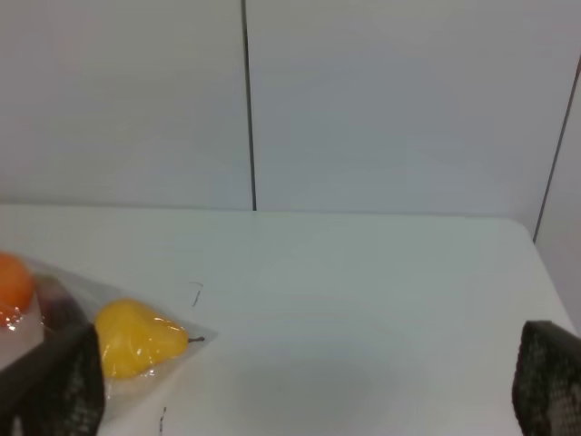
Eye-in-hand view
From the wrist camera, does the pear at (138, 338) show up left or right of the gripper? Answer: left
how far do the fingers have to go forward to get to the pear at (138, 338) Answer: 34.1 centimetres
